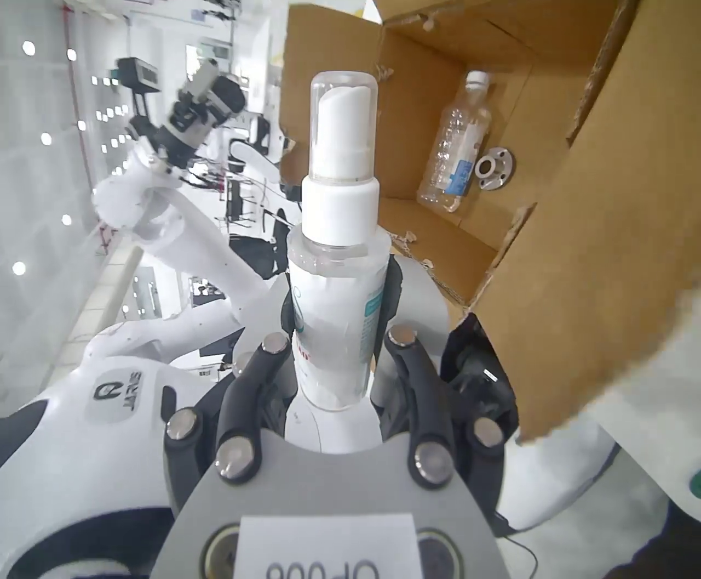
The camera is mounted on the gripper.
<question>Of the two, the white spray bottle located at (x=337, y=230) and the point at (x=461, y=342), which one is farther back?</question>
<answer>the point at (x=461, y=342)</answer>
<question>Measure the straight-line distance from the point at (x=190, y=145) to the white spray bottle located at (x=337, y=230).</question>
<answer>0.411 metres</answer>
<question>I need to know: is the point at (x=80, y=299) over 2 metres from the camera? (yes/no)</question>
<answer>yes</answer>
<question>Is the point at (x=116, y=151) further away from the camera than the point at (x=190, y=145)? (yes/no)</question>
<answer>yes</answer>
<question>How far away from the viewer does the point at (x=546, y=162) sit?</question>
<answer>0.288 metres</answer>
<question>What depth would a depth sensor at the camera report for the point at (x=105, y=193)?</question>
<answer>0.387 metres</answer>
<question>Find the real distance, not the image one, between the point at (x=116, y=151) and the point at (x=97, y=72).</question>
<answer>1.512 metres</answer>
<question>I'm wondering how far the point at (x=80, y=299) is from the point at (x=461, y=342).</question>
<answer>6.786 metres</answer>
